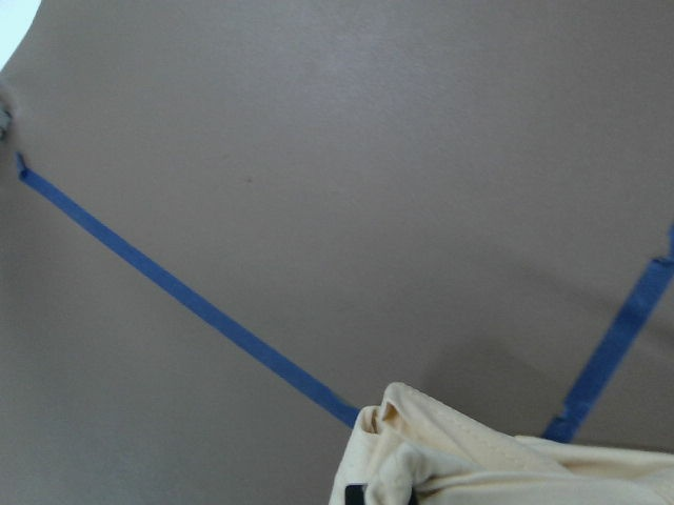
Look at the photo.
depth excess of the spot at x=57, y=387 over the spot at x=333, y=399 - 0.069 m
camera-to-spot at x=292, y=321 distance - 0.249 m
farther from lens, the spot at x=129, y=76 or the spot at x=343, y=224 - The spot at x=129, y=76
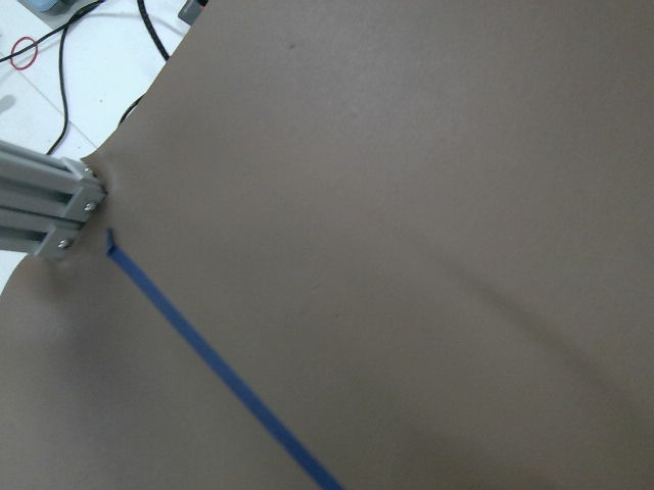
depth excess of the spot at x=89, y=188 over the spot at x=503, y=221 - 0.069 m
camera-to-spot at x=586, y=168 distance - 0.246 m
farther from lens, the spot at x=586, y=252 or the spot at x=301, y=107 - The spot at x=301, y=107
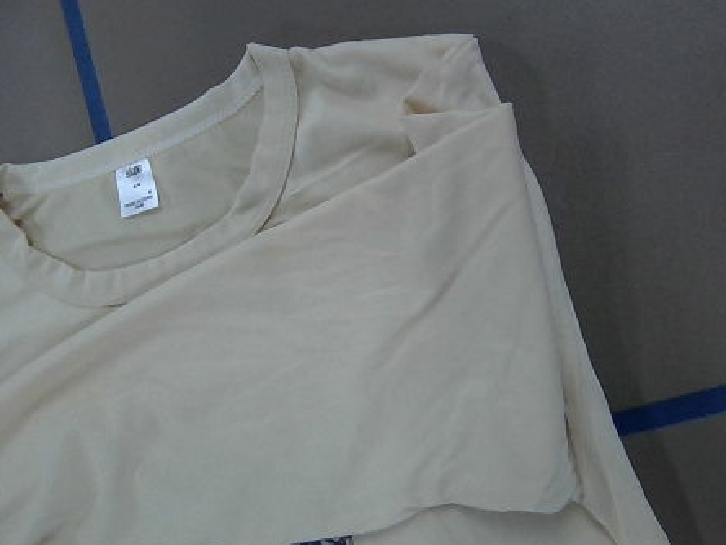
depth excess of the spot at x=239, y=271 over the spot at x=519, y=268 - 0.065 m
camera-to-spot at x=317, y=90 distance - 0.336 m
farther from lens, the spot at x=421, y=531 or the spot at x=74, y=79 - The spot at x=74, y=79
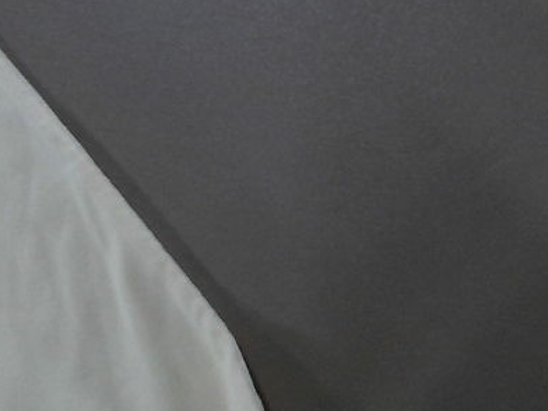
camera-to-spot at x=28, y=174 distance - 0.184 m
